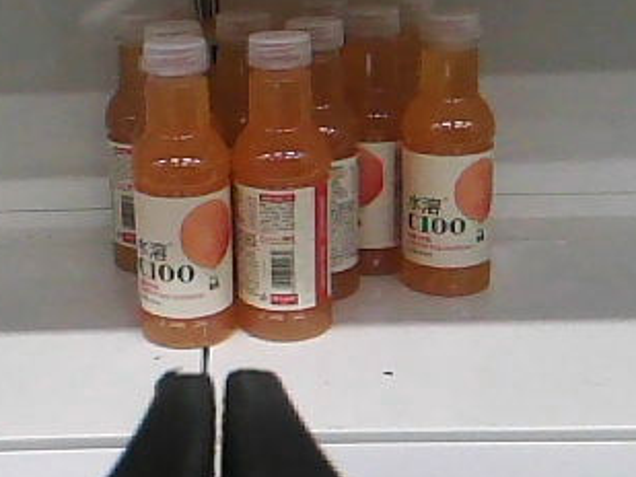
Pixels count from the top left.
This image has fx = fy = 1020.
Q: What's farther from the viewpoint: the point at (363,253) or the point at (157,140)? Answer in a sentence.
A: Ranking the point at (363,253) and the point at (157,140) by depth, the farther comes out as the point at (363,253).
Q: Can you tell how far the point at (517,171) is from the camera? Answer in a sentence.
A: In this image, the depth of the point at (517,171) is roughly 88.1 centimeters.
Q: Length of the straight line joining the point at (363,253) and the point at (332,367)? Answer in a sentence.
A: The distance from the point at (363,253) to the point at (332,367) is 14.3 centimeters.
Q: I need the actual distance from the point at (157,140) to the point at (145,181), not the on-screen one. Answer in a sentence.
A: A straight line from the point at (157,140) to the point at (145,181) would be 2.7 centimeters long.
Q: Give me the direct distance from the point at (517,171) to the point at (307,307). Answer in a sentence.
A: As the crow flies, the point at (517,171) to the point at (307,307) is 29.7 centimeters.
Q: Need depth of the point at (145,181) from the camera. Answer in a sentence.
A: The depth of the point at (145,181) is 62.9 centimeters.
